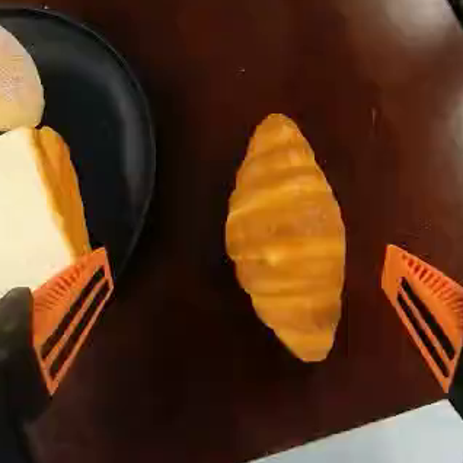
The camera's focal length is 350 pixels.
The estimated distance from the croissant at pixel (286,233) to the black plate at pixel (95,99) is 6.7 inches.
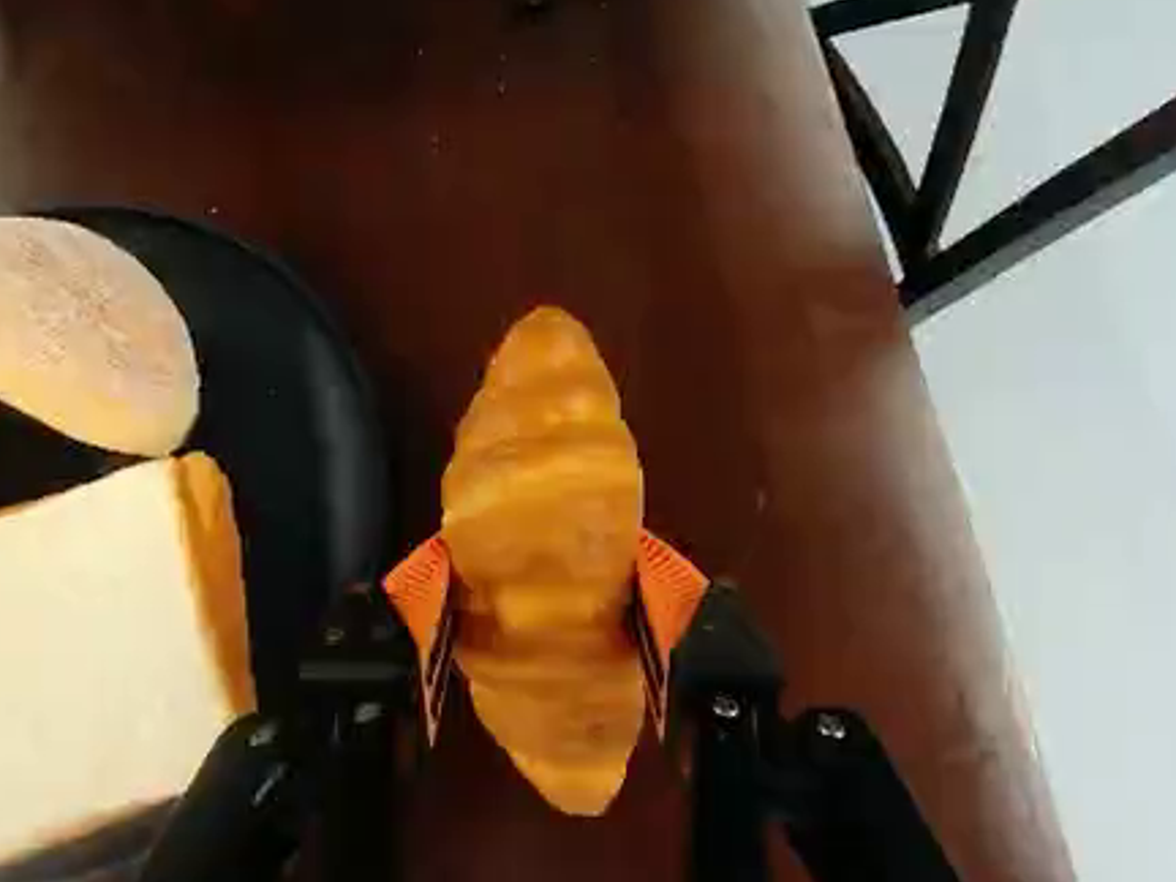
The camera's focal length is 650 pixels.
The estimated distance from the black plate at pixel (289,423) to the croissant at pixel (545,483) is 5.6 inches.
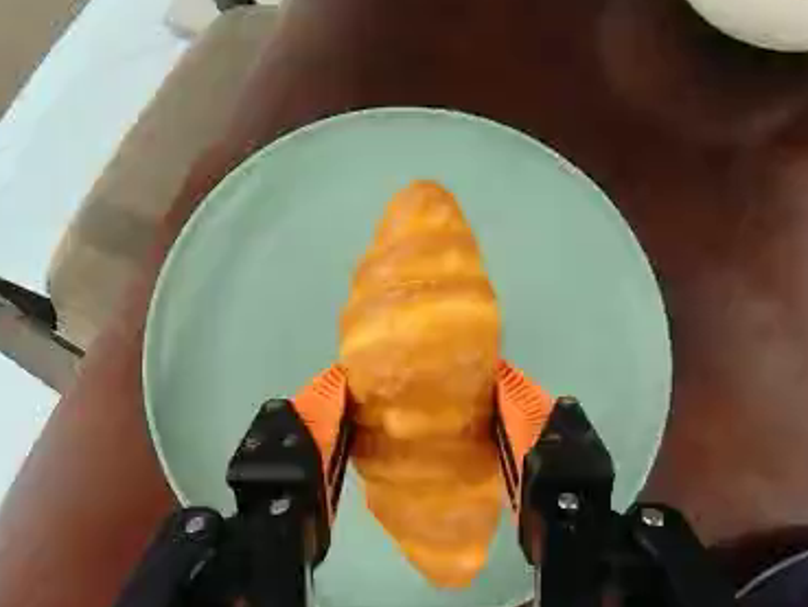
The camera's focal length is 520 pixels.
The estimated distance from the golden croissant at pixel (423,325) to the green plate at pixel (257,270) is 5.6 inches.
